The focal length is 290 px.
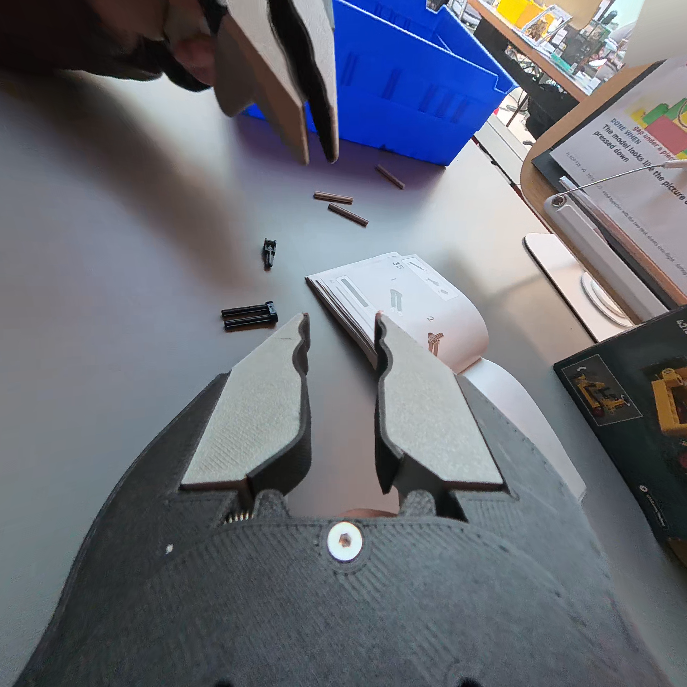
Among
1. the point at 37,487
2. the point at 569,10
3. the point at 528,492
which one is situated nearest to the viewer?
the point at 528,492

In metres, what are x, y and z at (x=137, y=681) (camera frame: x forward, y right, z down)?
(0.036, -0.026, 0.043)

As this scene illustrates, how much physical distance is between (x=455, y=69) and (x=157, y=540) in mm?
412

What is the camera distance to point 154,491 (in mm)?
61

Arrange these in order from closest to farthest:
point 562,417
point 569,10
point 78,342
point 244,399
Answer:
point 244,399 → point 78,342 → point 562,417 → point 569,10

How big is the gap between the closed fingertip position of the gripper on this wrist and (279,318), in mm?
56

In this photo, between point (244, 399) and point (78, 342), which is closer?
point (244, 399)

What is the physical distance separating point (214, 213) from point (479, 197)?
1.139 feet

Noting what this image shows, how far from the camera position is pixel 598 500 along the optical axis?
21.1 centimetres

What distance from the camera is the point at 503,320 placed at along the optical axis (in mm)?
278

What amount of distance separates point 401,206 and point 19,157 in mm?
297

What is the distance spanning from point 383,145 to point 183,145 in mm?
225

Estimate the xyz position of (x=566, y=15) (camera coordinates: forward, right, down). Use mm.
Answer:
(1390, 1078, -1580)

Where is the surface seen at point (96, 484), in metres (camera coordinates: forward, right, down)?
(0.120, -0.103, 0.059)

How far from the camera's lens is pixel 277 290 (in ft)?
0.660

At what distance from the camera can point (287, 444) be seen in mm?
71

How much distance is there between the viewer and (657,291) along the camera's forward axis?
24.4 cm

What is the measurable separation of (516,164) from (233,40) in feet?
1.806

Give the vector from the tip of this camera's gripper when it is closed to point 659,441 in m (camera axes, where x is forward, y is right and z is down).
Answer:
(0.055, 0.229, 0.084)

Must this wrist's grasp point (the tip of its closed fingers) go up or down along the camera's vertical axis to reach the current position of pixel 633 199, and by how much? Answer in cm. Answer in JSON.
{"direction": "up", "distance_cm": 11.4}

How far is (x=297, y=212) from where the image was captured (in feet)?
0.810

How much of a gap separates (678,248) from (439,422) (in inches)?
12.54

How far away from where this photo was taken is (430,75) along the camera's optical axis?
28.7 centimetres

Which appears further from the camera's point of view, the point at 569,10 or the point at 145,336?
the point at 569,10

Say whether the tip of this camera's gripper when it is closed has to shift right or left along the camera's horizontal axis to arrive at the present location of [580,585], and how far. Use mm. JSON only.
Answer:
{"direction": "right", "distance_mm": 40}

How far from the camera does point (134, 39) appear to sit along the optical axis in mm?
198
